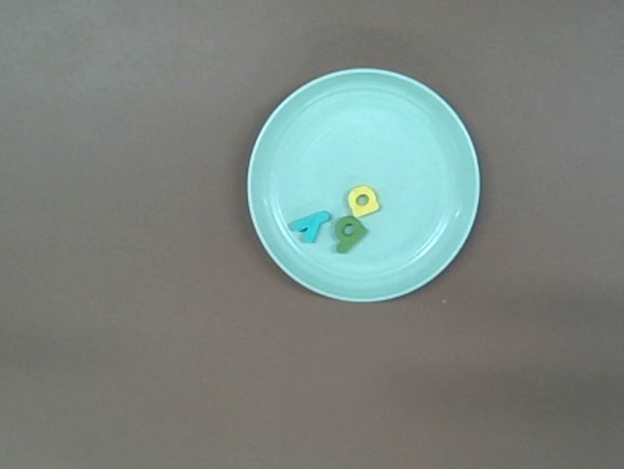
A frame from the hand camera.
Prompt: What distance is there between pixel (409, 307) and pixel (585, 108)?
[A] 23 centimeters
[B] 2 centimeters
[C] 5 centimeters
[D] 11 centimeters
Response: A

Prompt: Distance from camera to pixel (409, 307): does it exceed 28 centimeters?
[A] No
[B] Yes
Response: B

Prompt: How far away does pixel (214, 408) sit from the point where this was shot?
[A] 28 centimeters
[B] 14 centimeters
[C] 59 centimeters
[D] 123 centimeters
Response: C

Prompt: What distance separates pixel (379, 209) from the camera?
[A] 147 centimeters
[B] 33 centimeters
[C] 55 centimeters
[D] 90 centimeters
Response: C

Prompt: Please report the distance between the lens and pixel (585, 108).
[A] 34 centimeters
[B] 125 centimeters
[C] 53 centimeters
[D] 81 centimeters
Response: C

Prompt: So how far away from us is pixel (433, 82) in this picture?
[A] 53 centimeters
[B] 117 centimeters
[C] 24 centimeters
[D] 11 centimeters
Response: A

Prompt: Estimate the distance between the camera and pixel (105, 152).
[A] 173 centimeters
[B] 56 centimeters
[C] 82 centimeters
[D] 119 centimeters
Response: B

